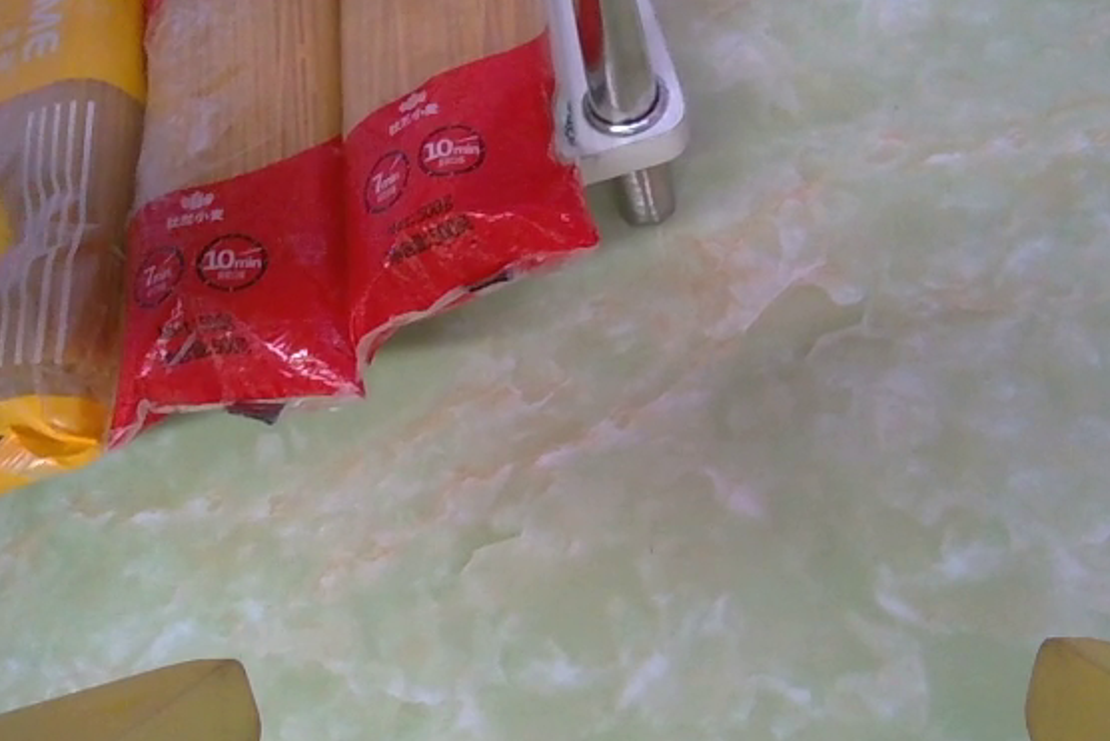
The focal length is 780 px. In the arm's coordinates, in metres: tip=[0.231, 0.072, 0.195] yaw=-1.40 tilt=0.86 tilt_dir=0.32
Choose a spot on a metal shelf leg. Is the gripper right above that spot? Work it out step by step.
Metal shelf leg: at (623, 22)
Going straight down, the gripper lands at: (740, 706)
Gap right in the picture ≈ -0.013 m
Gap up in the picture ≈ 0.192 m
Picture right, in the arm's axes = (cos(yaw), sin(yaw)) = (cos(-1.40), sin(-1.40)) = (0.170, -0.985)
Picture up, in the arm's axes = (-sin(yaw), cos(yaw)) = (0.985, 0.170)
Move = gap right × picture right + gap up × picture up = -0.013 × (0.170, -0.985) + 0.192 × (0.985, 0.170) = (0.187, 0.045) m
New position = tip + move = (0.231, 0.072) + (0.187, 0.045) = (0.418, 0.117) m
Length of the move = √(0.187² + 0.045²) = 0.192 m
Lined up (within 0.02 m)? 0.192 ≥ 0.02, so no
